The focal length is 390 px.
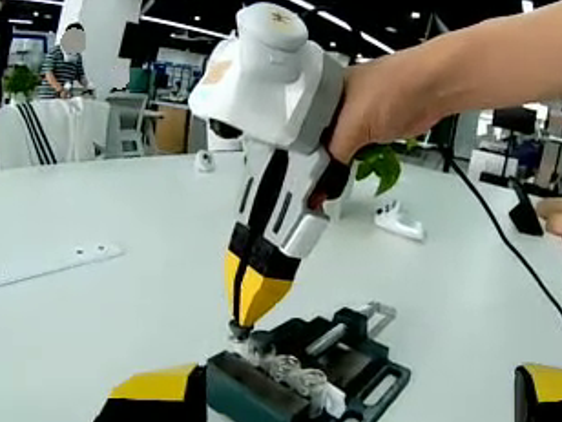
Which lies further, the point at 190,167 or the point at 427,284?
the point at 190,167

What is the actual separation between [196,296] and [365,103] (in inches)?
11.94

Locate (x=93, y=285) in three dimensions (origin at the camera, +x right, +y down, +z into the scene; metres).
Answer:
(-0.223, 0.086, 0.407)

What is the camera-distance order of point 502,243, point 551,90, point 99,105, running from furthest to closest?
1. point 99,105
2. point 502,243
3. point 551,90

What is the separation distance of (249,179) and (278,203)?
39mm

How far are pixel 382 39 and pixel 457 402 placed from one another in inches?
231.30

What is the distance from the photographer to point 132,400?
3.14 inches

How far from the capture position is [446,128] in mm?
1928

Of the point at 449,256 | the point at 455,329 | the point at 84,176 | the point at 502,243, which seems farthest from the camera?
the point at 84,176

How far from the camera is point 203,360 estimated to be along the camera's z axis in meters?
0.318

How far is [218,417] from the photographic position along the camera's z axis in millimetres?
255

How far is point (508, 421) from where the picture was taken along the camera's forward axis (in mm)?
249

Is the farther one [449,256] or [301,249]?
[449,256]

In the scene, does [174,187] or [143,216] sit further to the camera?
[174,187]

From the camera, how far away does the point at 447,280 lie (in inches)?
21.20

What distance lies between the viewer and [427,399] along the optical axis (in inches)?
11.26

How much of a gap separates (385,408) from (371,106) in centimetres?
23.3

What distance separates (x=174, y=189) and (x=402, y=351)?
655mm

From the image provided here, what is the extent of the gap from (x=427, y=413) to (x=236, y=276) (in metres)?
0.191

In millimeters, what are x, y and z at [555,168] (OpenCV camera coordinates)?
(3849, -597, 4391)

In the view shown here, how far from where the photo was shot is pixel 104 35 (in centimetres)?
465.1

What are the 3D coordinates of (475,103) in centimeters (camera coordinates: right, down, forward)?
(12.1, -6.9, 21.3)

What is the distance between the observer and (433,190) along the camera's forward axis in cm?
128.3
